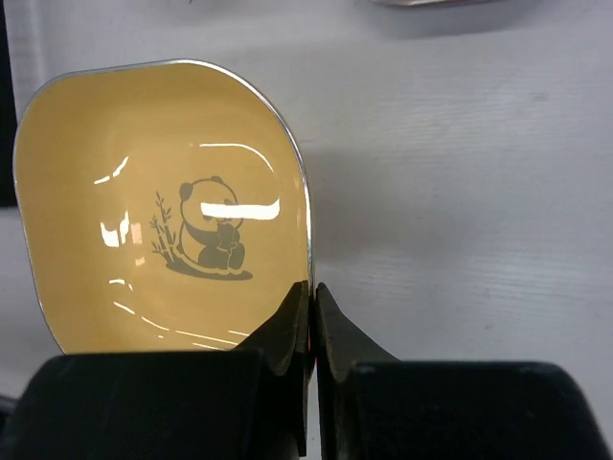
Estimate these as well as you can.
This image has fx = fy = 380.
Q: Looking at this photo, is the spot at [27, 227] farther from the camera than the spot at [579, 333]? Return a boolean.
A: False
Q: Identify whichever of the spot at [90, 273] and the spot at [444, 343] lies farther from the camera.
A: The spot at [444, 343]
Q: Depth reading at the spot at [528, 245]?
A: Roughly 23.6 cm
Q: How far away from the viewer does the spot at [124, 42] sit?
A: Roughly 29.8 cm
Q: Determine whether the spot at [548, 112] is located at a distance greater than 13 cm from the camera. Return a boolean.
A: True
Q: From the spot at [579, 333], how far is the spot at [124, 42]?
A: Roughly 39.1 cm
